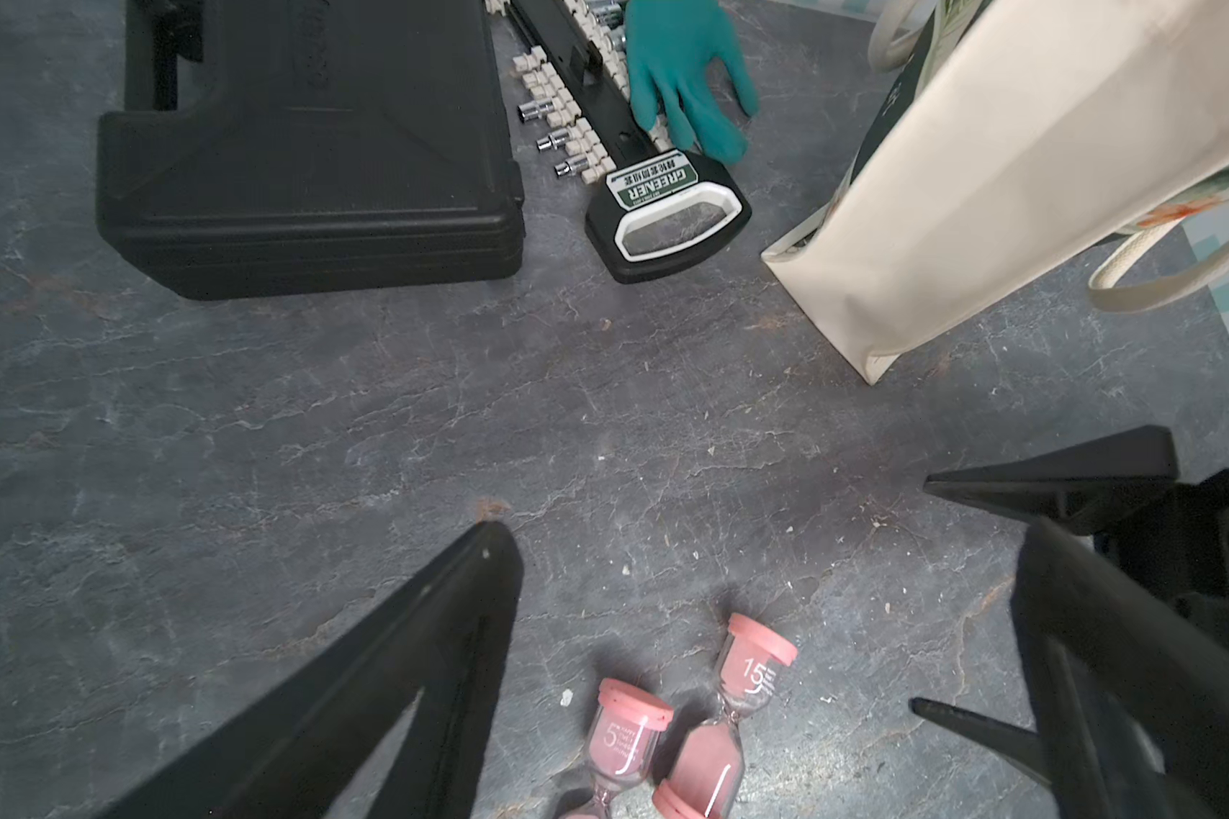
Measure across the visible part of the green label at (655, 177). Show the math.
True span ≈ 6.4 cm
Edges: (614, 194), (690, 164)
Span in the image = √((690 - 614)² + (194 - 164)²) = 82 px
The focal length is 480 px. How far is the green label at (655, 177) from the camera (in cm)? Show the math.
Distance from the camera = focal length × true span / span in the image = 480 × 6.4 / 82 = 37.5 cm
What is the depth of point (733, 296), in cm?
38.6
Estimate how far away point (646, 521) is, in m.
0.34
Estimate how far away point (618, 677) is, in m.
0.29
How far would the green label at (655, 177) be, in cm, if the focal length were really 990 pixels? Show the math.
Distance from the camera = focal length × true span / span in the image = 990 × 6.4 / 82 = 77.3 cm
